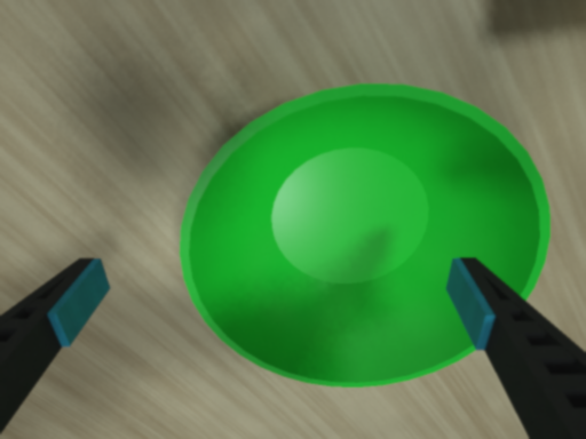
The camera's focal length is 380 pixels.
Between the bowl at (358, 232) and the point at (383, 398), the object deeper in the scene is the point at (383, 398).
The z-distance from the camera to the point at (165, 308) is 18.0cm.
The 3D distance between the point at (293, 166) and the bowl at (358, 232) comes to 3.9cm.
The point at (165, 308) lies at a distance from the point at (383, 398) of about 12.7cm.
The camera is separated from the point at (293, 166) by 13.7cm.
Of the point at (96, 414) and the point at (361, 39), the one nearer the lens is the point at (361, 39).
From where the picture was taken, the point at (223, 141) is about 13.9cm away.
